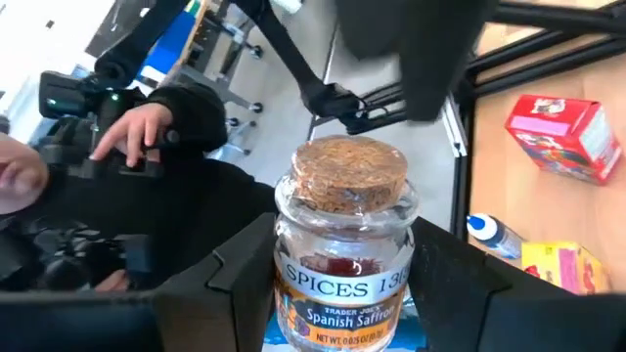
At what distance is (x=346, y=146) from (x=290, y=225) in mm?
27

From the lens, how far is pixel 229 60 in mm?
3869

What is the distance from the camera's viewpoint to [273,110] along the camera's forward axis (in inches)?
132.11

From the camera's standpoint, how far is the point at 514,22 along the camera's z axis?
40.0cm

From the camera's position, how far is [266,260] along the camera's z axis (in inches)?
3.35

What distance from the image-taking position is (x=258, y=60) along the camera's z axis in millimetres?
4378

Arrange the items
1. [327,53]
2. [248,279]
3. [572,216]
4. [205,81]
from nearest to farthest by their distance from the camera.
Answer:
1. [248,279]
2. [572,216]
3. [327,53]
4. [205,81]

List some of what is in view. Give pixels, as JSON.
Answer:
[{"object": "small glass saffron jar", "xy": [343, 245]}]

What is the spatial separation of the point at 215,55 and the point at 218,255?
4.327 m

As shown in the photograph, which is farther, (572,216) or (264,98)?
(264,98)

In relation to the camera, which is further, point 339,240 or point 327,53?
point 327,53

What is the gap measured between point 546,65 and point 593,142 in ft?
0.672

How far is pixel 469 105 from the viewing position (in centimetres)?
54.2

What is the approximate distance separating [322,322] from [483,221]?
33.1 centimetres

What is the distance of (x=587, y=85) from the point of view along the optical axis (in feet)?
1.379

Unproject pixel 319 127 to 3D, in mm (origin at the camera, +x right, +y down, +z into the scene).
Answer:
(63, -368, 2537)

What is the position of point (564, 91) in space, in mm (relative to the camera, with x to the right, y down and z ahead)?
(353, -115, 439)

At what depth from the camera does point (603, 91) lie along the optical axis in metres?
0.404
